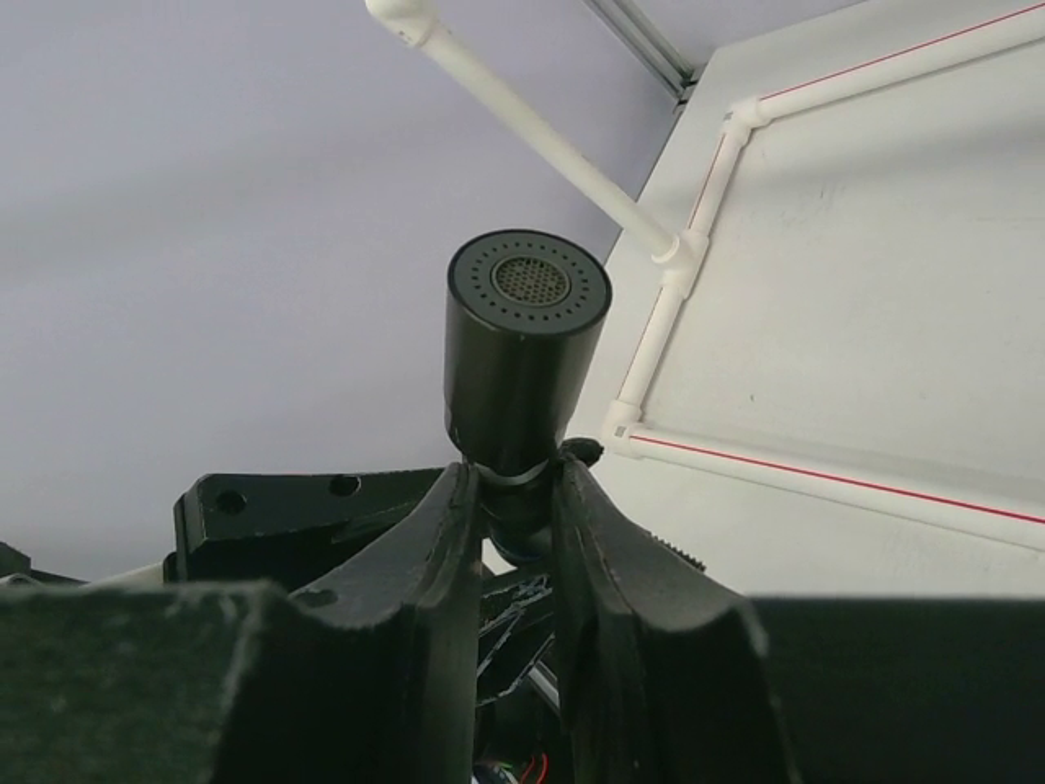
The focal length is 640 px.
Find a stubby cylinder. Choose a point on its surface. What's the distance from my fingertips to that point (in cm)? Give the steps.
Where the fingertips would meet: at (518, 475), depth ~ 14.9 cm
Stubby cylinder: at (528, 302), depth ~ 10.7 cm
Ahead = object depth - fingertip depth = 10.7 - 14.9 = -4.2 cm
Right of the fingertips ~ 0.2 cm
Down from the fingertips ~ -3.4 cm
Distance = sqrt(ahead**2 + right**2 + down**2) = sqrt((-4.2)**2 + 0.2**2 + (-3.4)**2) = 5.4 cm
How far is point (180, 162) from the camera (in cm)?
59.5
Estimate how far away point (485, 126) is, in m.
0.733
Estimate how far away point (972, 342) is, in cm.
42.4
